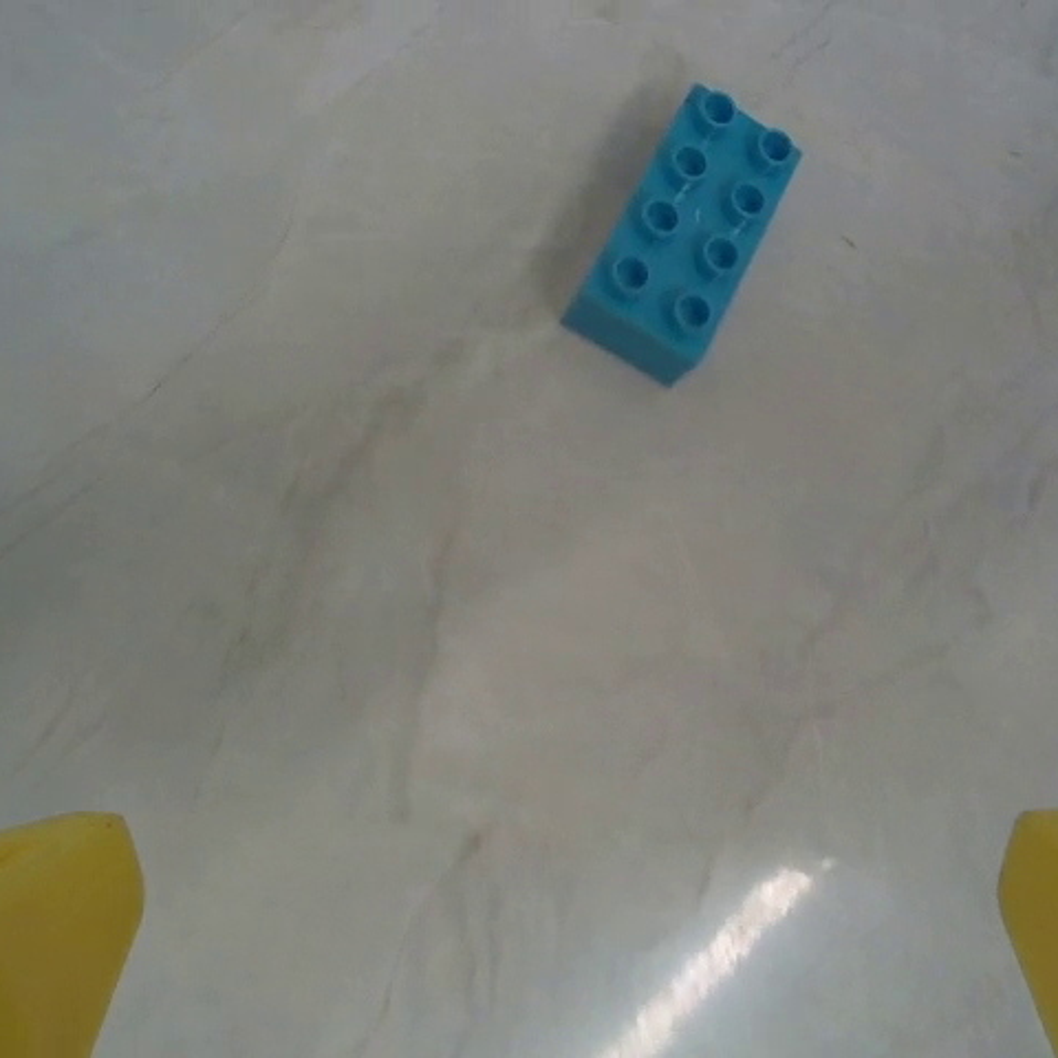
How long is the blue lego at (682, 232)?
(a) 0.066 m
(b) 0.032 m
(a) 0.066 m
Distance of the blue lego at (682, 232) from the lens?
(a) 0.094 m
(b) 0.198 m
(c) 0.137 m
(b) 0.198 m
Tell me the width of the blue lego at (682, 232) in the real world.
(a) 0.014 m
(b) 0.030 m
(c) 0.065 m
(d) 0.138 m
(b) 0.030 m
